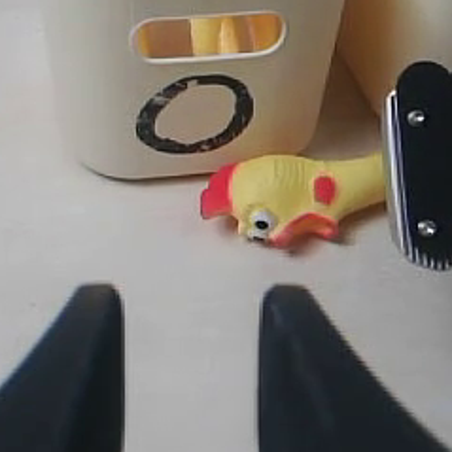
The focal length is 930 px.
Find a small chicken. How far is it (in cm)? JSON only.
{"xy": [282, 199], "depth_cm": 49.3}
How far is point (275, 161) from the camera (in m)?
0.50
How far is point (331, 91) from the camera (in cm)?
61.9
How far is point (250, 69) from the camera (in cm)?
49.2
